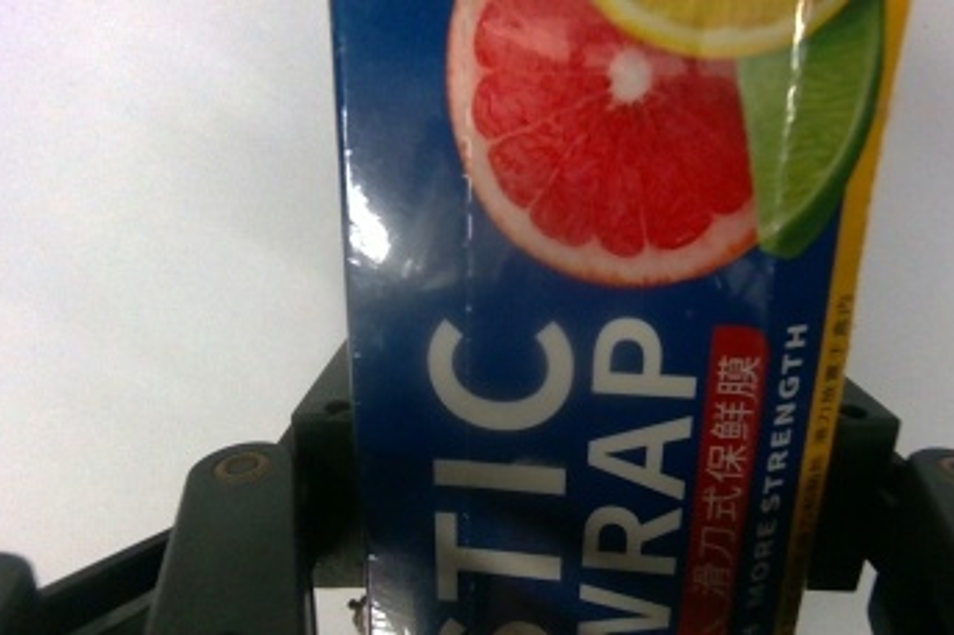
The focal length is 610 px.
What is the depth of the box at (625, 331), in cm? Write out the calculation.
Physical size ~ 4.5 cm
Edges: (350, 331), (847, 331)
Apparent size = 847 - 350 = 497 px
Distance from the camera = focal length * physical size / apparent size = 610 * 4.5 / 497 = 5.5 cm
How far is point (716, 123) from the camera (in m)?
0.049
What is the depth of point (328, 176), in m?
0.111
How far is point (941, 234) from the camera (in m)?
0.111
